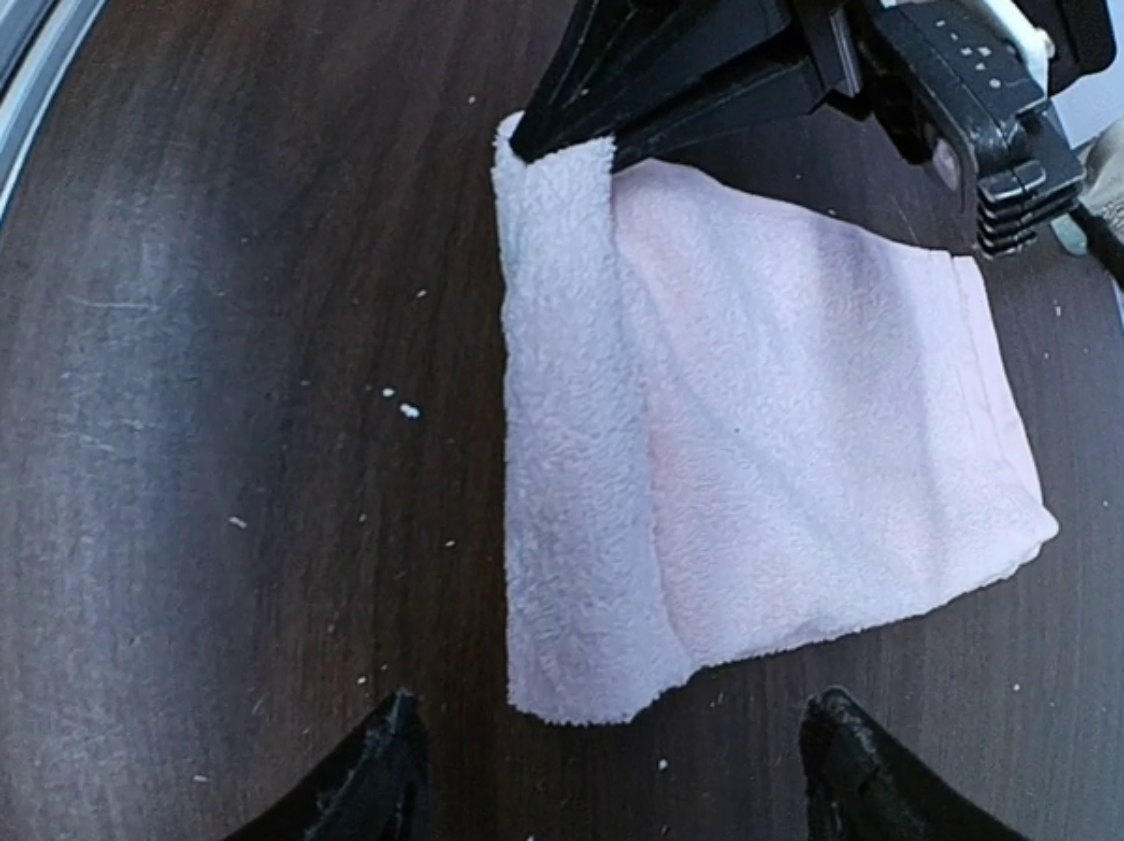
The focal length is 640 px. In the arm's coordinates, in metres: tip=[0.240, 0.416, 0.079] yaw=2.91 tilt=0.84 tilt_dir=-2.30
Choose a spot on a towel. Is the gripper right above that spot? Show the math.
Towel: pixel (771, 453)
Spot straight below the gripper: (534, 692)
Gap right in the picture ~ 0.077 m
Gap up in the picture ~ 0.060 m
Picture right, in the arm's axes = (cos(yaw), sin(yaw)) = (cos(2.91), sin(2.91)) = (-0.973, 0.230)
Picture up, in the arm's axes = (-sin(yaw), cos(yaw)) = (-0.230, -0.973)
Move = gap right * picture right + gap up * picture up = 0.077 * (-0.973, 0.230) + 0.060 * (-0.230, -0.973) = (-0.089, -0.041) m
Goal = tip + move = (0.240, 0.416) + (-0.089, -0.041) = (0.151, 0.375) m
Length of the move = sqrt((-0.089)**2 + (-0.041)**2) = 0.098 m
Lined up (within 0.02 m)? 0.098 >= 0.02, so no
